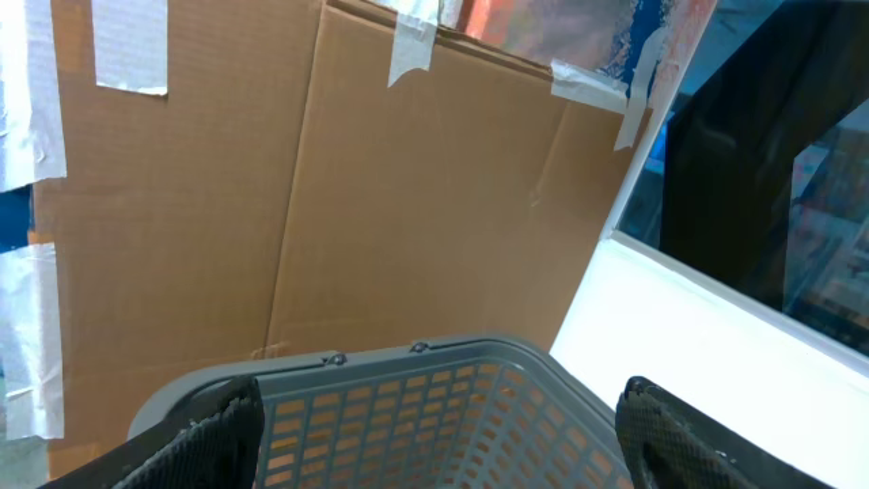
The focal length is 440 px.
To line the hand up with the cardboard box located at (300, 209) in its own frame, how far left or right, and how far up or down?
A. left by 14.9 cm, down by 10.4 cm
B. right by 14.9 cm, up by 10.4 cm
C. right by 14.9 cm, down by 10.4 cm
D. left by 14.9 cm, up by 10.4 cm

A.

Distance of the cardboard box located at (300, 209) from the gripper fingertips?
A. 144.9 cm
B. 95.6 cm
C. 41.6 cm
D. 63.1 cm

C.

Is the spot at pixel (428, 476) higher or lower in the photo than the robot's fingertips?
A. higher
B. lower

B.

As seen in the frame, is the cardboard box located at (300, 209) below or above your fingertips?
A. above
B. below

A.

